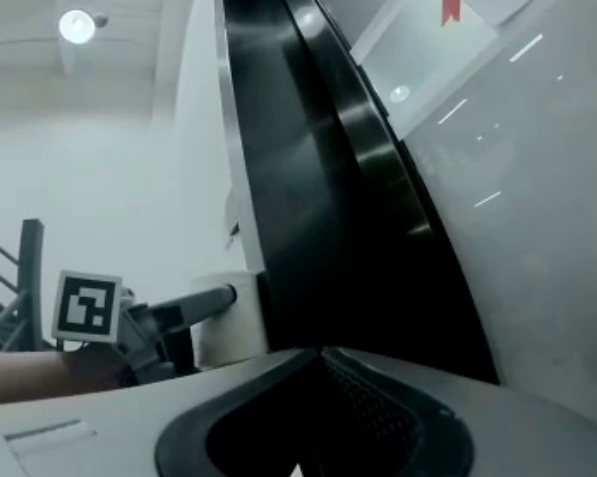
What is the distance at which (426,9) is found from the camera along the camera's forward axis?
286mm

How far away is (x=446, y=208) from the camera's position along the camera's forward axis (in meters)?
0.33

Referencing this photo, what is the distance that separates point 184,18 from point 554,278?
4.68 meters

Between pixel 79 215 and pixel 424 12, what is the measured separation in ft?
13.67

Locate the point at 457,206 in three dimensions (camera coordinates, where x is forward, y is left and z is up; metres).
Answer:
(0.312, -0.215, 0.041)

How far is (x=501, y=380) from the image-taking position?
0.27m

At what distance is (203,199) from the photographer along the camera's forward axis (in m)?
1.00

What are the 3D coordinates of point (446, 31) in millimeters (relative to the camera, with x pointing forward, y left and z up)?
(270, -208, 295)

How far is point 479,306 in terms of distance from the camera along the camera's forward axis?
0.968 ft

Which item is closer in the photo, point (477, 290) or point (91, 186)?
point (477, 290)

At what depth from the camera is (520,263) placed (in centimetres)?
24.4

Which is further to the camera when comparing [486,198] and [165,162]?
[165,162]

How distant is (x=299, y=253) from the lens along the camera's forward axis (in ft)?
1.11

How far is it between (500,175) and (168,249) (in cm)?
361.3

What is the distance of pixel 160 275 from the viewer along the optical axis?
3.16 meters

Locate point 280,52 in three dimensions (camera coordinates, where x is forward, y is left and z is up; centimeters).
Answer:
(50.3, 4.7, 41.7)

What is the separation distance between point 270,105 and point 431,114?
0.885ft

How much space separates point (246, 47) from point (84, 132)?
4587 mm

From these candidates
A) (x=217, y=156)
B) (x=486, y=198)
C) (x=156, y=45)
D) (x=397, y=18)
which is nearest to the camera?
(x=486, y=198)

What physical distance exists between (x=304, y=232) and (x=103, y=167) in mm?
4280

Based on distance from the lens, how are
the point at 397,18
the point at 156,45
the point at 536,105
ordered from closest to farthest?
the point at 536,105
the point at 397,18
the point at 156,45

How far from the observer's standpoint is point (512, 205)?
24.7 centimetres

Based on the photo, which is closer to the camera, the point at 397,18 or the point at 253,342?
the point at 253,342
